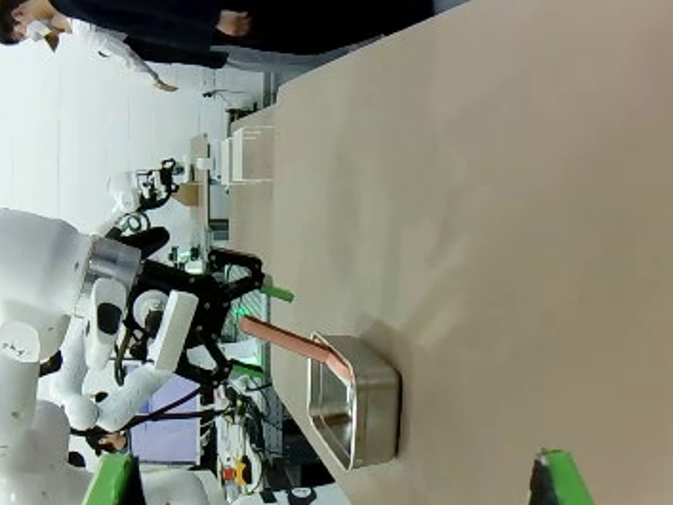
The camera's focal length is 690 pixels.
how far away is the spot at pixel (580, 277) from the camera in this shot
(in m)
It's 0.436 metres away.
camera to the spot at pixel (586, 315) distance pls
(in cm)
About 42.7 centimetres.
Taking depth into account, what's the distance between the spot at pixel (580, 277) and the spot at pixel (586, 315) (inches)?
Just about 1.0 inches.
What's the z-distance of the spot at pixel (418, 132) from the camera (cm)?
68.2 centimetres or so.
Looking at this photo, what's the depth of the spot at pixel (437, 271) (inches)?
Around 25.3 inches.
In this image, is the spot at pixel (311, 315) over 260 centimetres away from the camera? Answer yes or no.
No.
